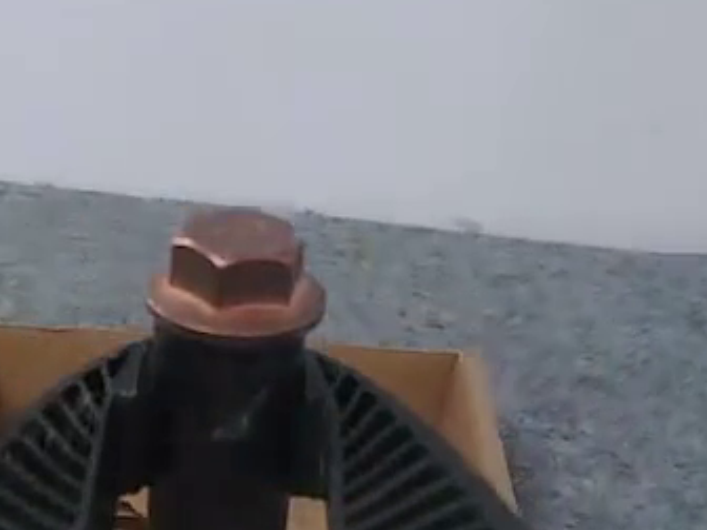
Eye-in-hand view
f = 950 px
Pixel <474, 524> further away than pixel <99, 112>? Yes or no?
No
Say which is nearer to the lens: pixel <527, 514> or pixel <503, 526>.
When pixel <527, 514> and pixel <503, 526> are compared by distance to the camera, the closer is pixel <503, 526>.
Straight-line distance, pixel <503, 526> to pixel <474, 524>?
The direct distance between pixel <503, 526> and pixel <474, 524> works out to 0.3 cm.
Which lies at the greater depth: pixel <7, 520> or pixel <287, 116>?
Comparing how far pixel <7, 520> and pixel <287, 116> are from the camera, the farther is pixel <287, 116>.
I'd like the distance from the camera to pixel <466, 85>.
Pixel <466, 85> has a depth from the camera of 38.2 cm.
